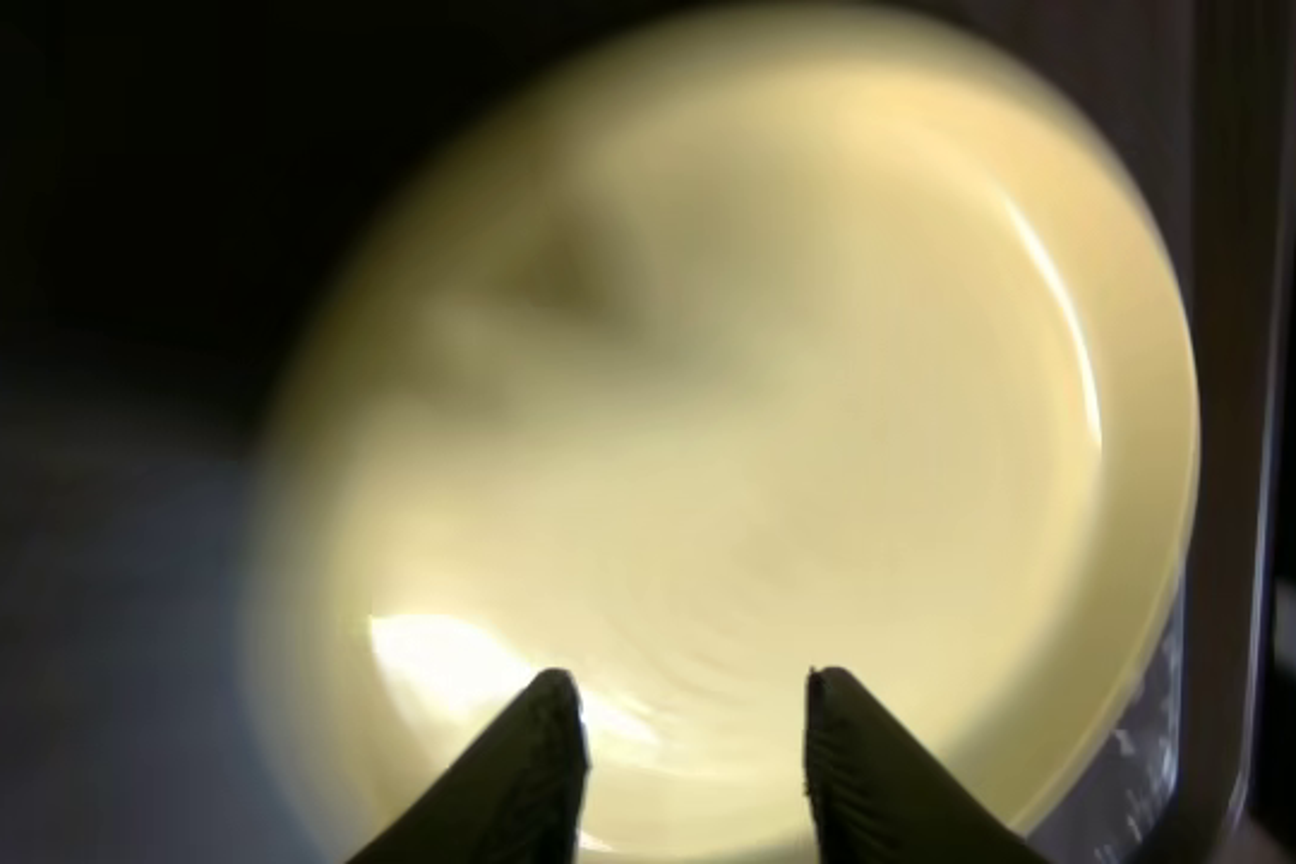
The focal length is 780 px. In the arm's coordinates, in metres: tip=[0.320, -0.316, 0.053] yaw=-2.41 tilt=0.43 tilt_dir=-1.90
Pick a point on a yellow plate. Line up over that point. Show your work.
Yellow plate: pixel (735, 423)
Where the gripper would land: (568, 546)
Error right in the picture ≈ 0.033 m
Error up in the picture ≈ 0.020 m
Picture right, in the arm's axes = (cos(yaw), sin(yaw)) = (cos(-2.41), sin(-2.41)) = (-0.744, -0.668)
Picture up, in the arm's axes = (-sin(yaw), cos(yaw)) = (0.668, -0.744)
Move = error right × picture right + error up × picture up = 0.033 × (-0.744, -0.668) + 0.020 × (0.668, -0.744) = (-0.011, -0.037) m
Target = tip + move = (0.320, -0.316) + (-0.011, -0.037) = (0.309, -0.353) m
Length of the move = √((-0.011)² + (-0.037)²) = 0.039 m
Lined up before moving (within 0.02 m)? 0.039 ≥ 0.02, so no
